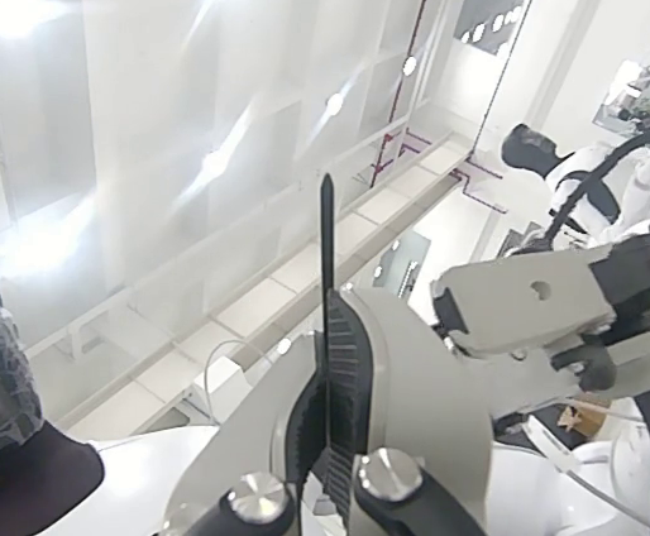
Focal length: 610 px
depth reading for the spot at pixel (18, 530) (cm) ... 38.3
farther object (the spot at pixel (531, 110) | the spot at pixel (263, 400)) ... spot at pixel (531, 110)
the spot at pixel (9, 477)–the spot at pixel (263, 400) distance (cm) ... 39.7
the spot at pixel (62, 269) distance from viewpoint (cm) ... 382.4
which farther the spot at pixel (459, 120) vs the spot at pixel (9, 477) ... spot at pixel (459, 120)
